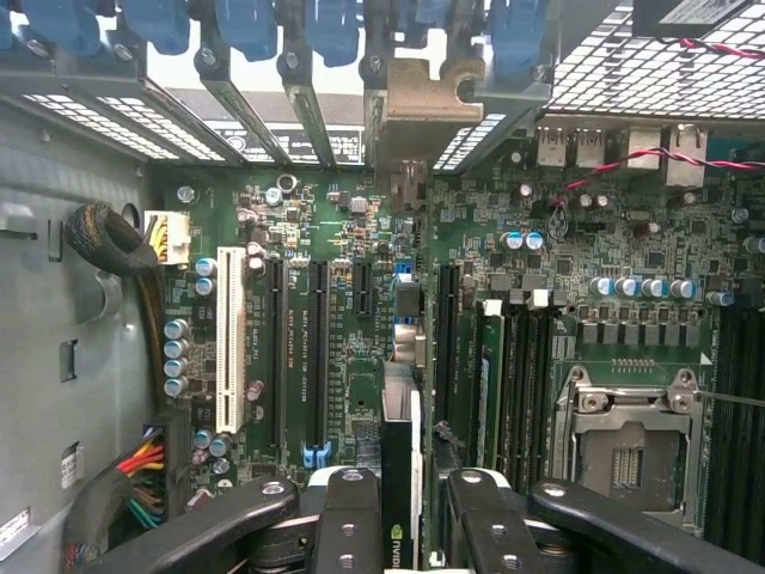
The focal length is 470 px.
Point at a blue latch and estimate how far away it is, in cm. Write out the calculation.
Location: (323, 24)
Opposite edges: (305, 34), (359, 34)
Span in pixels = 359 - 305 = 54 px
True span ≈ 1.2 cm
Depth = focal length × true span / span in pixels = 470 × 1.2 / 54 = 10.4 cm
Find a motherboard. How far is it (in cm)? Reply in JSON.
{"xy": [323, 227], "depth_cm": 22.6}
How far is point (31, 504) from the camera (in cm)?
15.0
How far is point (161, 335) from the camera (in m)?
0.22
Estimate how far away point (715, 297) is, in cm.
23.0
